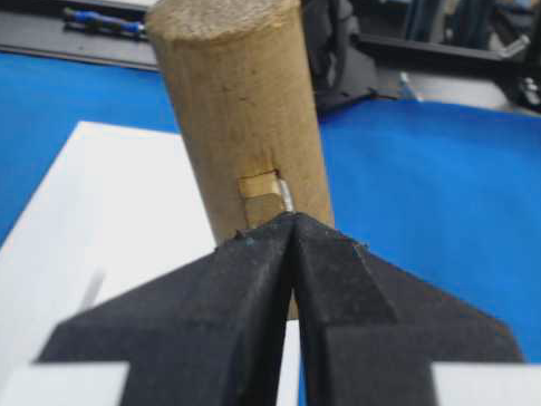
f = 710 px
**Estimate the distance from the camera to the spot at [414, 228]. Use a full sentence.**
Seen from the camera, the spot at [414, 228] lies at a depth of 24 in.

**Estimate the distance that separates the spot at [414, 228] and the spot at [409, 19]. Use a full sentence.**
The 3D distance between the spot at [414, 228] and the spot at [409, 19] comes to 58 in.

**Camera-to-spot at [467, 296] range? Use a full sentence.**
The z-distance from the camera to the spot at [467, 296] is 21 in.

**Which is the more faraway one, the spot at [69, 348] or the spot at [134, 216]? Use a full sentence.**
Of the spot at [69, 348] and the spot at [134, 216], the one with the larger depth is the spot at [134, 216].

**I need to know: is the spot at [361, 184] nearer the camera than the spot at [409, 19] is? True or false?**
True

